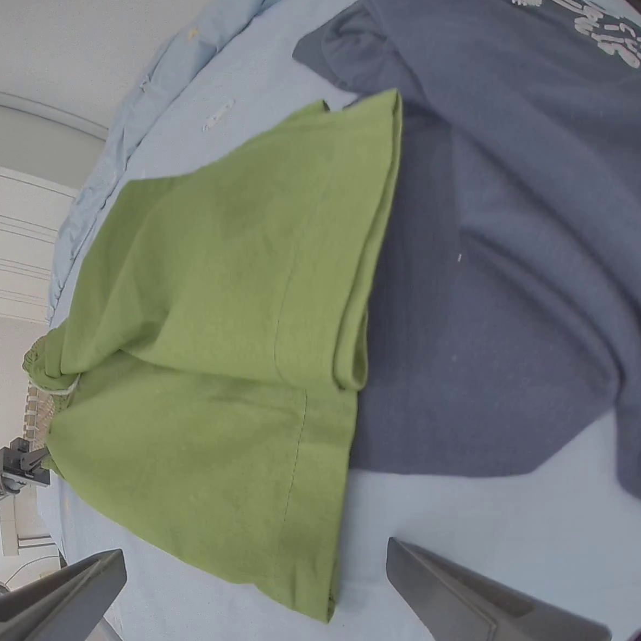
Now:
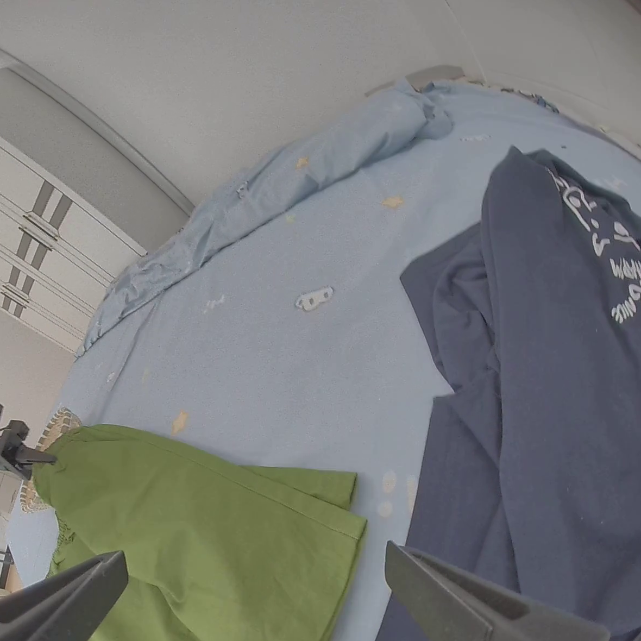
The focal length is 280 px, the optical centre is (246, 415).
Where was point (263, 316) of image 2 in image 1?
[175, 160]
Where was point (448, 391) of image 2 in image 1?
[357, 96]
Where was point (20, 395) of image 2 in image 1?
[17, 385]
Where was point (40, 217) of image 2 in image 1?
out of view
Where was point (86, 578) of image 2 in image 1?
on the gripper
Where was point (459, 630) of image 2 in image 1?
on the gripper
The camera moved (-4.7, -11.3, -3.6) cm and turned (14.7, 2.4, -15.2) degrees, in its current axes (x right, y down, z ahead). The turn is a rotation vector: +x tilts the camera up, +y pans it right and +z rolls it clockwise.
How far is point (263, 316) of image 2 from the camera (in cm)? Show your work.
Match in image 1: (175, 160)
Lens distortion: too large to triangulate
Depth ≈ 37.0 cm
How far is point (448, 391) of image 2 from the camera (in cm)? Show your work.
Match in image 1: (357, 96)
Lens distortion: too large to triangulate
Depth ≈ 17.9 cm
